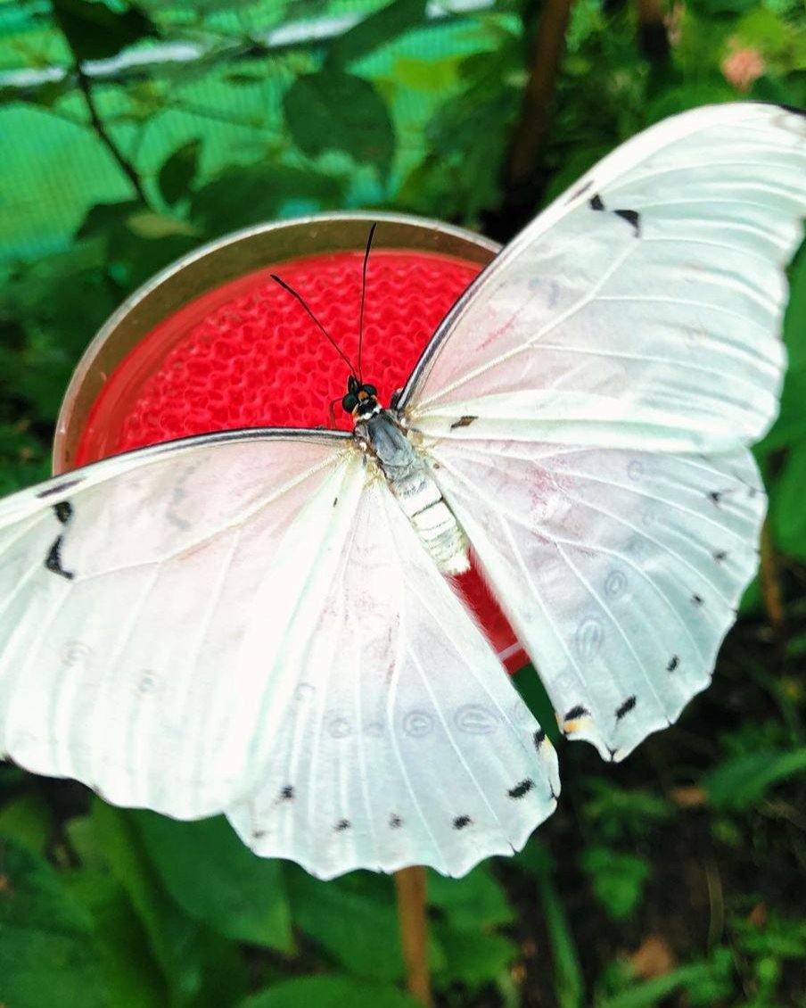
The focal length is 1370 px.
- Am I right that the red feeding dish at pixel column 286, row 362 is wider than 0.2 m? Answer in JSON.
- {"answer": false}
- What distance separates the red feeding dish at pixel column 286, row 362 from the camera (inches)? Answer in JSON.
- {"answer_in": 11.4}
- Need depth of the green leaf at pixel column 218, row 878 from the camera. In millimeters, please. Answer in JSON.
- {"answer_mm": 321}
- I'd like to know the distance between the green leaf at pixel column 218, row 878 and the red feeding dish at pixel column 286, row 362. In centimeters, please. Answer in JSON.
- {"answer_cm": 12.3}
